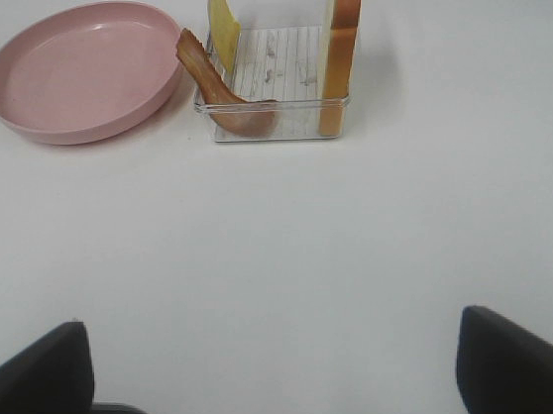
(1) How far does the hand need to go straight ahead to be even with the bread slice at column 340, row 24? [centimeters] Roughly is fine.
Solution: About 28 centimeters along the axis.
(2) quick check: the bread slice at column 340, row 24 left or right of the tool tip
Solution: Right, as far as I can tell.
